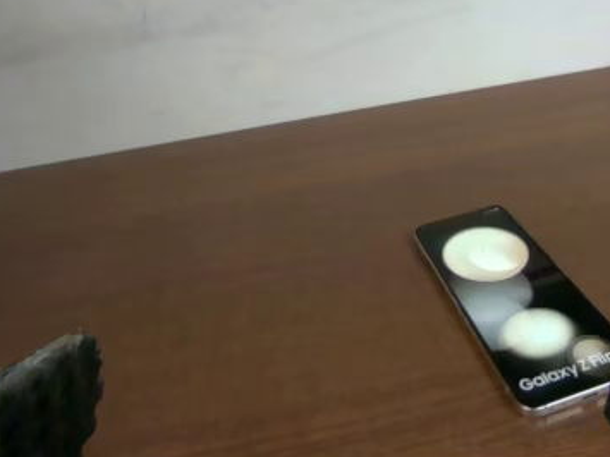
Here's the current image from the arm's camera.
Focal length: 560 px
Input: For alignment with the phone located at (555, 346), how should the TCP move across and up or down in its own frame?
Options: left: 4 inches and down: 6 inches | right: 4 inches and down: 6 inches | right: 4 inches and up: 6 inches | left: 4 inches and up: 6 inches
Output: right: 4 inches and down: 6 inches
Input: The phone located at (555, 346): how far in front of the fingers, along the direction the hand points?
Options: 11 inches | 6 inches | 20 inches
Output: 6 inches
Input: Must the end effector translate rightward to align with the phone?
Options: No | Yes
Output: Yes
